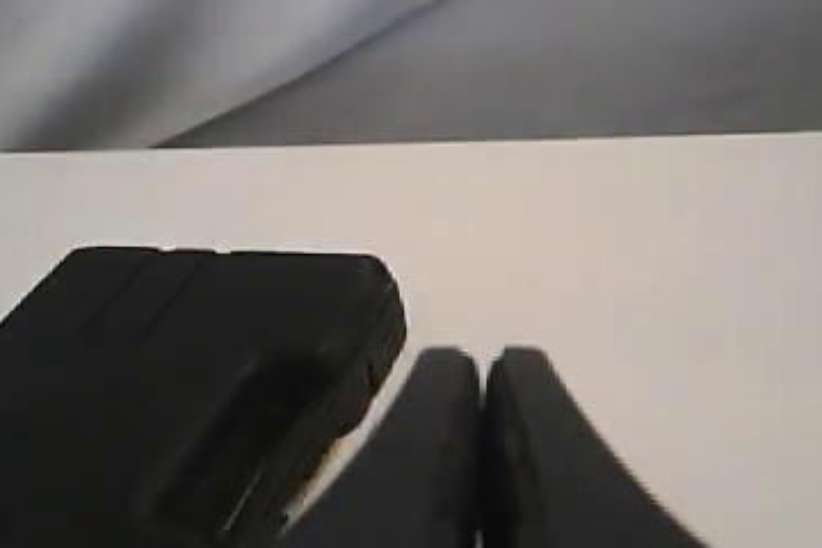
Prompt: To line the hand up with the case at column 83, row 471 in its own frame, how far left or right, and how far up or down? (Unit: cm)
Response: left by 17.0 and down by 23.1

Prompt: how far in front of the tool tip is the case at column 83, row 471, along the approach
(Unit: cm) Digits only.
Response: 33.4

